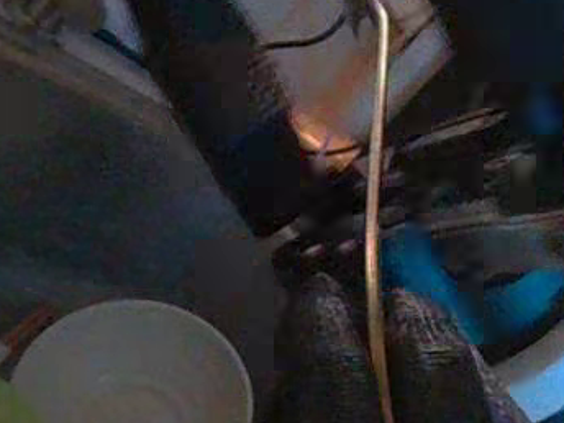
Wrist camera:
> Kindly provide the distance between the spot at column 99, row 76 and the spot at column 123, row 286.
A. 170 millimeters
B. 272 millimeters
A
> Kindly provide the distance between the spot at column 51, row 259 and the spot at column 159, row 248.
A. 86 millimeters
B. 47 millimeters
C. 26 millimeters
A
> Kindly provide the distance between the spot at column 476, row 376 and the spot at column 541, row 392.
A. 32 millimeters
B. 53 millimeters
B
